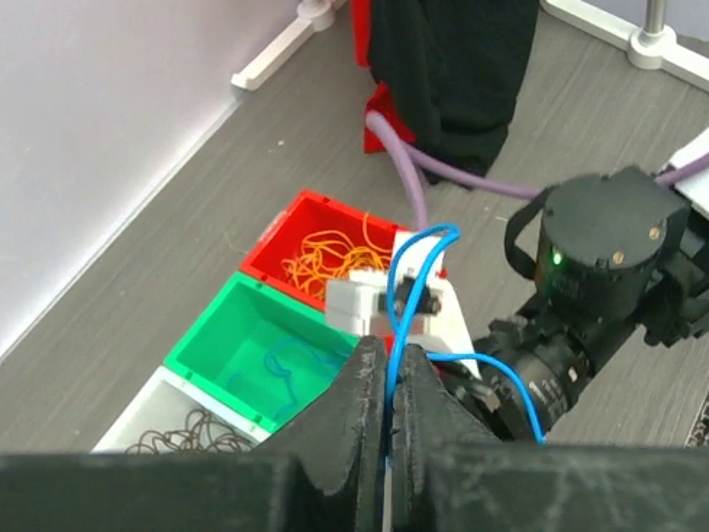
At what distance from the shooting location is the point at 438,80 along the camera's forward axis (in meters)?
0.621

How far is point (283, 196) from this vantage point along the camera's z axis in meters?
0.812

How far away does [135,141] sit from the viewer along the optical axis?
0.832m

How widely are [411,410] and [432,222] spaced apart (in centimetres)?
65.3

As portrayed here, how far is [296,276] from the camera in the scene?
0.686 m

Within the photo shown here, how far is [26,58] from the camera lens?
68.7 cm

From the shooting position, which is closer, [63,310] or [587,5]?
[63,310]

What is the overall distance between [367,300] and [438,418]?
0.618ft

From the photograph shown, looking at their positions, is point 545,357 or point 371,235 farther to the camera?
point 371,235

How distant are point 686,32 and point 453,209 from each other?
0.444 meters

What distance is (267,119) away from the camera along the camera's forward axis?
0.897m

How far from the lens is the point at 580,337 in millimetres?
317

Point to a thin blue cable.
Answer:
(413, 299)

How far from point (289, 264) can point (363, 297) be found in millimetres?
431

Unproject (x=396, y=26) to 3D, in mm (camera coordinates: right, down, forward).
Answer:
(39, -215, 563)

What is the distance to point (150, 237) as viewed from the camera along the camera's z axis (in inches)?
32.41

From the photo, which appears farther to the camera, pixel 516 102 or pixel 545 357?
pixel 516 102

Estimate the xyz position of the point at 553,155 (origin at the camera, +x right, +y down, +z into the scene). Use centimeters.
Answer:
(24.4, -13.5, 75.5)
